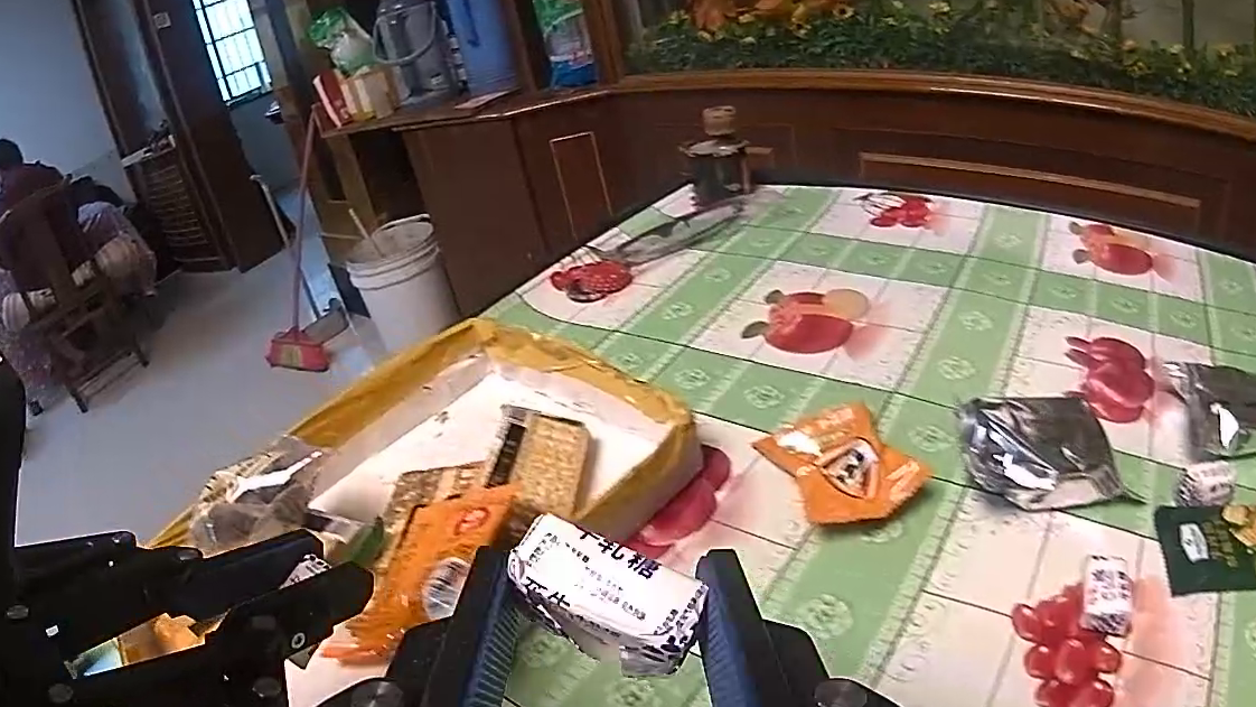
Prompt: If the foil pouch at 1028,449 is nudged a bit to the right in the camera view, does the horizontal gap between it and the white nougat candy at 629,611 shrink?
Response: No.

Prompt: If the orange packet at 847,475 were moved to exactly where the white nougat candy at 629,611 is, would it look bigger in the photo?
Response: Yes.

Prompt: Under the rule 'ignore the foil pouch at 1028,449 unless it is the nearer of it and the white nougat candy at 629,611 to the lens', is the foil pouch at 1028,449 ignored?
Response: Yes.

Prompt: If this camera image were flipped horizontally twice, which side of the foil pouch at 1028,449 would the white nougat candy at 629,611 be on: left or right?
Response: Left.

